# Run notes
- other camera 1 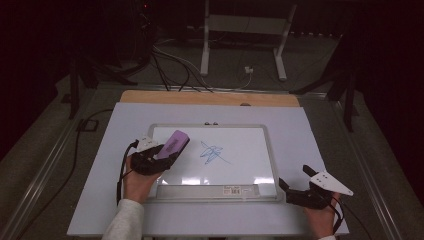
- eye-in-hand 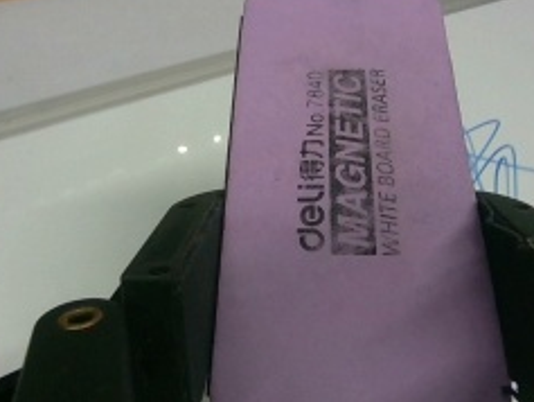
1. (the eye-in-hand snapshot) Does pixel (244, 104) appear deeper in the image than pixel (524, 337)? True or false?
True.
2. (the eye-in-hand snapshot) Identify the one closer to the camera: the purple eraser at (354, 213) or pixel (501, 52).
The purple eraser at (354, 213).
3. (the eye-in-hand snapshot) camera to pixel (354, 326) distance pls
8.2 cm.
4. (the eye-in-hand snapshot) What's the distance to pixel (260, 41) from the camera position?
11.0 cm.
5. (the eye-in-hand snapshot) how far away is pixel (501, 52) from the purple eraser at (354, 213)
27.3 cm.
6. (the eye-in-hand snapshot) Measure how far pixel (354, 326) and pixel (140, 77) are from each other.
21.1 cm.
